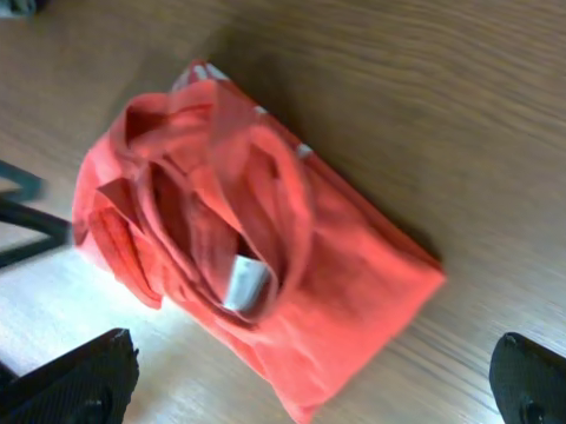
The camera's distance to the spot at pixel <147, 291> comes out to 30 centimeters.
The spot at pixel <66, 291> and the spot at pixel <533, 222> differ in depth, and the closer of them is the spot at pixel <533, 222>.
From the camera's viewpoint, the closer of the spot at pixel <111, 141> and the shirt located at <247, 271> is the shirt located at <247, 271>.
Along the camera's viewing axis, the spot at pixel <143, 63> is 33 centimeters out.
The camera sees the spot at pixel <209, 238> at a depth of 25 centimeters.
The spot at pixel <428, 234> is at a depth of 24 centimeters.
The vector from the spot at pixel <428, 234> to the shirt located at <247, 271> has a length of 12 centimeters.
